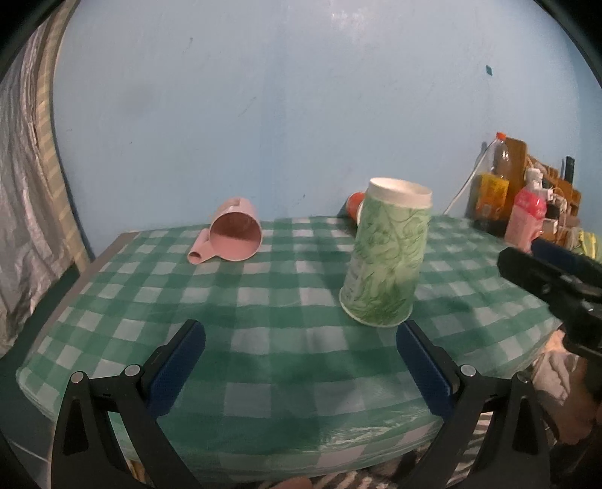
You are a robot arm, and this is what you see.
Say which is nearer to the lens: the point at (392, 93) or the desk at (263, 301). The desk at (263, 301)
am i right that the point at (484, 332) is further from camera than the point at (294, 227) No
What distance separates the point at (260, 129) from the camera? Around 37.2 centimeters
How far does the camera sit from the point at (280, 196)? Around 44.3 centimeters
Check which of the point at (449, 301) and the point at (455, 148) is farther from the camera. The point at (455, 148)
